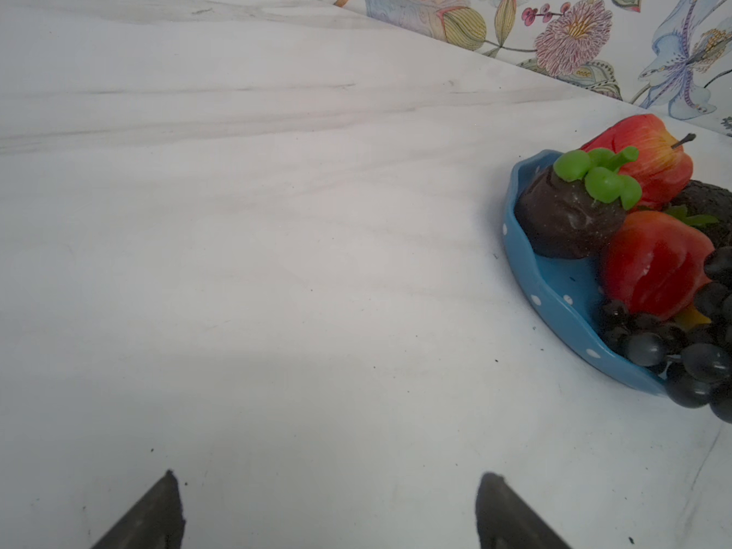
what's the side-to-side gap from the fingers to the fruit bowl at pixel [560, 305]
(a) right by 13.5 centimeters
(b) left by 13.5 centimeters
a
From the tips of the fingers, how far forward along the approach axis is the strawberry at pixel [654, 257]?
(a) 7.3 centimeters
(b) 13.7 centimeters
b
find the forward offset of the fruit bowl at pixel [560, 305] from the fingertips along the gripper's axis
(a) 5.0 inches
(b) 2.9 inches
a
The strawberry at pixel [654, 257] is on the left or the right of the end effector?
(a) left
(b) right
b
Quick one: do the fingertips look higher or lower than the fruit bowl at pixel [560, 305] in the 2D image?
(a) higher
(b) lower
b
